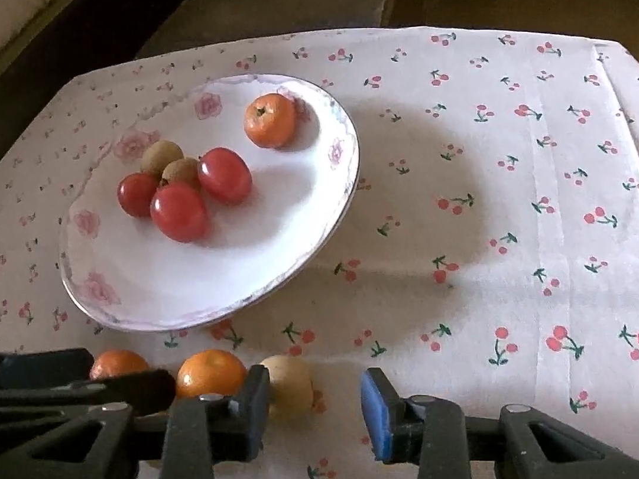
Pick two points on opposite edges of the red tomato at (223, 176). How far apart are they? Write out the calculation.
Physical size: about 2.6 cm
Edges: (208, 192), (242, 159)
Size in pixels = sqrt((242 - 208)^2 + (192 - 159)^2) = 47 px
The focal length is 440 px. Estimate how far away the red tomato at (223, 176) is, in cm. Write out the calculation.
Distance from the camera = focal length * physical size / size in pixels = 440 * 2.6 / 47 = 24.3 cm
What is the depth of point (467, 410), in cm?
17.4
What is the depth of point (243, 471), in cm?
18.3
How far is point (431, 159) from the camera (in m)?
0.245
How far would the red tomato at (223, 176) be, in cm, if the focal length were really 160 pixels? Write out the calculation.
Distance from the camera = focal length * physical size / size in pixels = 160 * 2.6 / 47 = 8.9 cm
